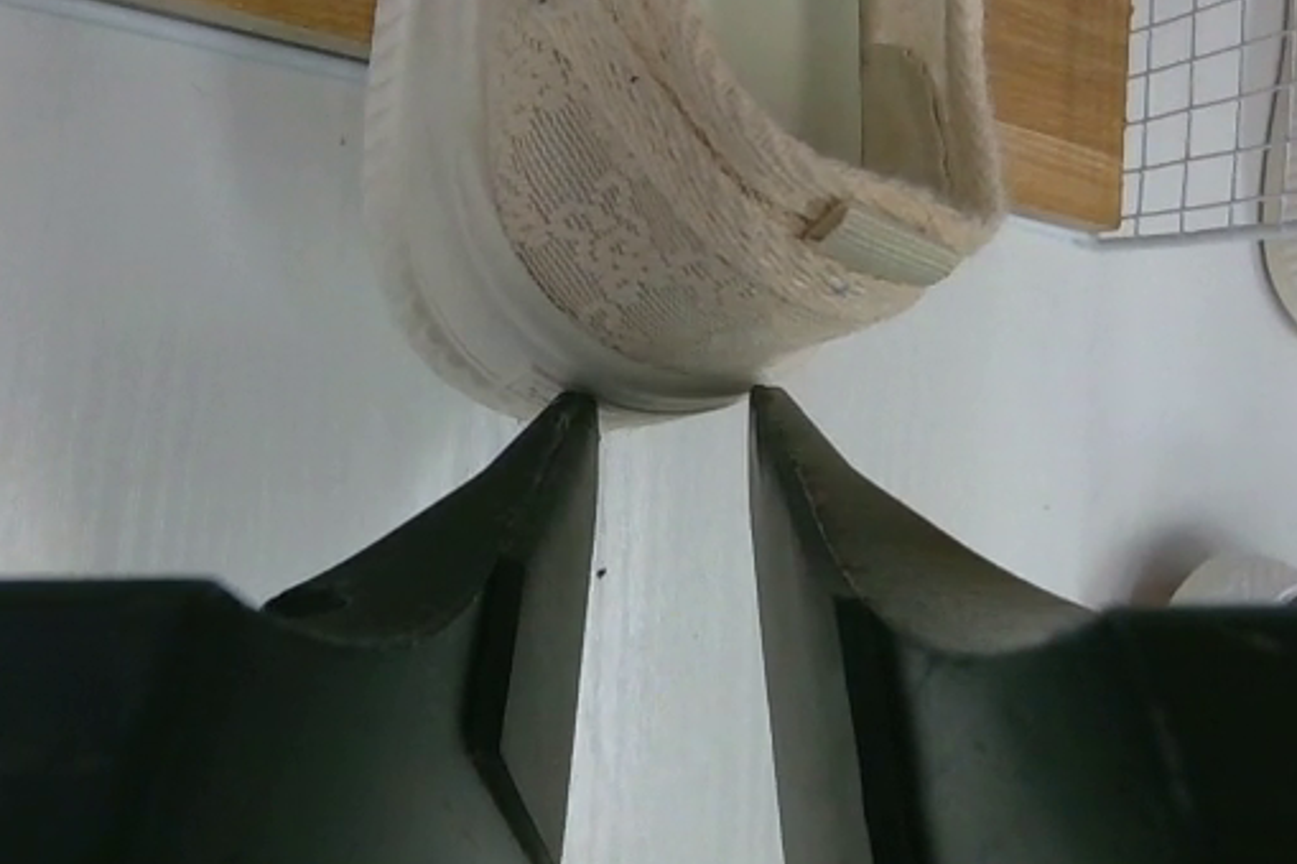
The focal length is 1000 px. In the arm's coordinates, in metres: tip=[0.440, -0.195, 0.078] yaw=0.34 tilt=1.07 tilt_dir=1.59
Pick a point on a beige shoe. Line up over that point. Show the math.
Beige shoe: at (607, 220)
Where the gripper would land: (668, 415)
Offset right in the image ≈ -0.020 m
Offset up in the image ≈ 0.024 m
Image right, in the arm's axes = (cos(yaw), sin(yaw)) = (cos(0.34), sin(0.34)) = (0.943, 0.333)
Image up, in the arm's axes = (-sin(yaw), cos(yaw)) = (-0.333, 0.943)
Move = offset right · image right + offset up · image up = -0.020 · (0.943, 0.333) + 0.024 · (-0.333, 0.943) = (-0.027, 0.016) m
Goal = tip + move = (0.440, -0.195) + (-0.027, 0.016) = (0.413, -0.179) m
Length of the move = √((-0.027)² + 0.016²) = 0.031 m
Lined up before the move (within 0.02 m)? 0.031 ≥ 0.02, so no
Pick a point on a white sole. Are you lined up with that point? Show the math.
White sole: at (477, 317)
Where the gripper would land: (668, 415)
Offset right in the image ≈ -0.026 m
Offset up in the image ≈ 0.014 m
Image right, in the arm's axes = (cos(yaw), sin(yaw)) = (cos(0.34), sin(0.34)) = (0.943, 0.333)
Image up, in the arm's axes = (-sin(yaw), cos(yaw)) = (-0.333, 0.943)
Move = offset right · image right + offset up · image up = -0.026 · (0.943, 0.333) + 0.014 · (-0.333, 0.943) = (-0.029, 0.005) m
Goal = tip + move = (0.440, -0.195) + (-0.029, 0.005) = (0.411, -0.190) m
Length of the move = √((-0.029)² + 0.005²) = 0.029 m
Lined up (within 0.02 m)? 0.029 ≥ 0.02, so no
